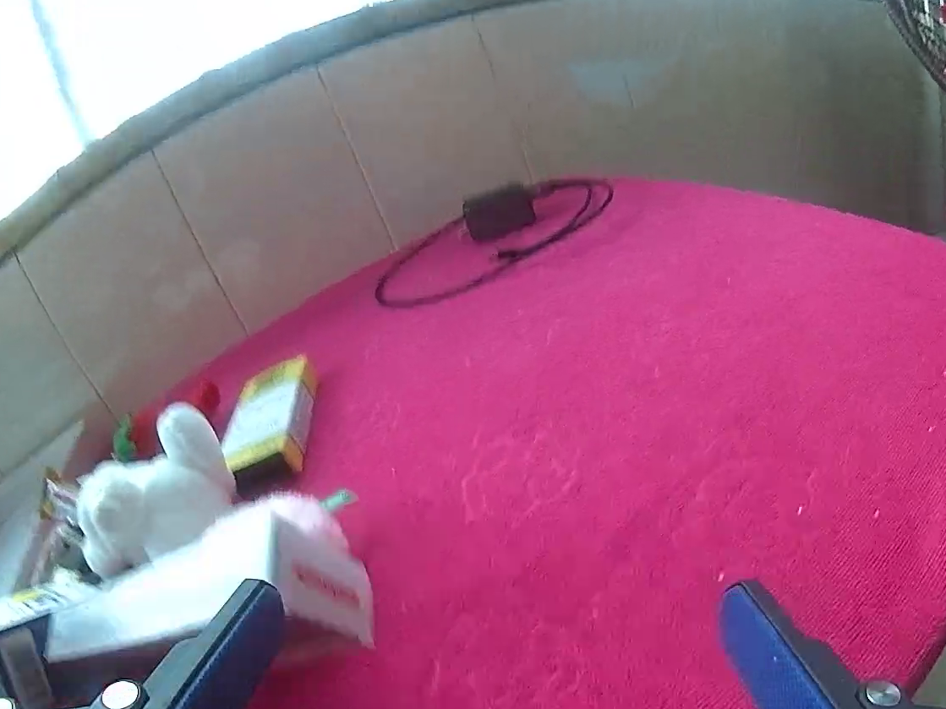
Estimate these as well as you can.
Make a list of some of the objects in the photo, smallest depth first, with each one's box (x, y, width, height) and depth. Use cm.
- white plush toy: [77, 403, 159, 175], 20.8 cm
- red toy: [126, 380, 95, 80], 34.8 cm
- black power adapter: [462, 183, 76, 60], 47.4 cm

